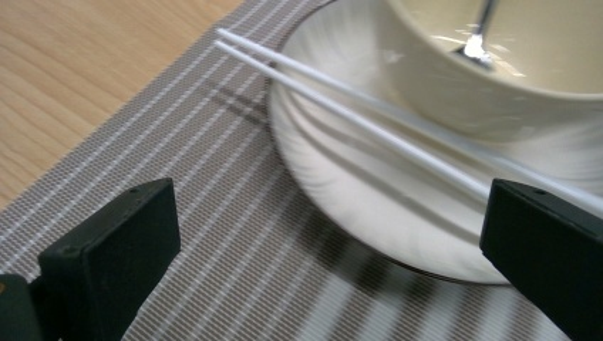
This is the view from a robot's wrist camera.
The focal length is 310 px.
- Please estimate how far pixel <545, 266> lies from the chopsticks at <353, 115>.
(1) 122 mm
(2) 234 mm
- (1) 122 mm
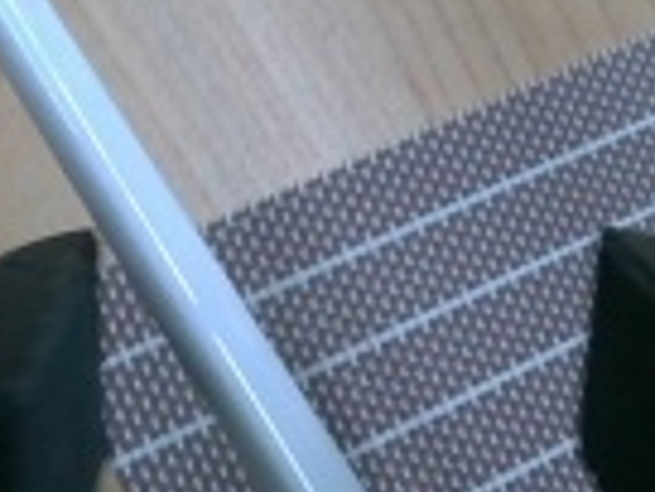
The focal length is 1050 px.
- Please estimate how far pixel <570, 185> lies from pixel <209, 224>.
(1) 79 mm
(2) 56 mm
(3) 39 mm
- (2) 56 mm
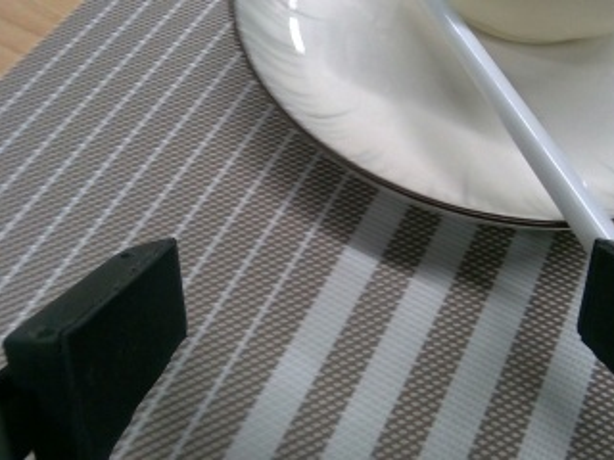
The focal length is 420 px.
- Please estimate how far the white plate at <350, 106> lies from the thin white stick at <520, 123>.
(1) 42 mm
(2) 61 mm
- (2) 61 mm
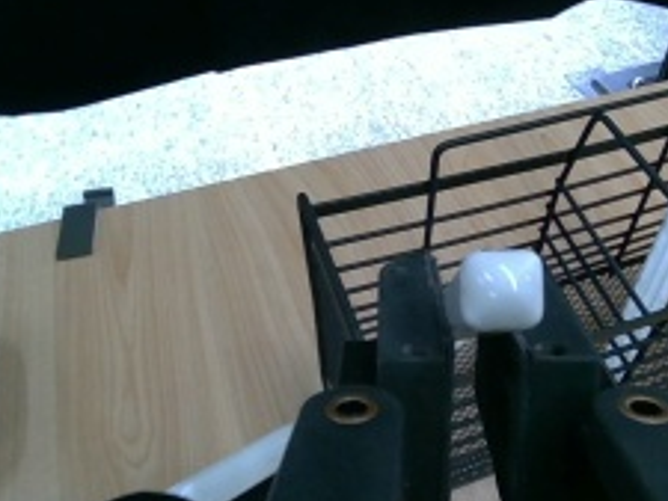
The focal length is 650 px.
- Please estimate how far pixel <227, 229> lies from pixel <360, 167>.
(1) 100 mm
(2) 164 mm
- (1) 100 mm
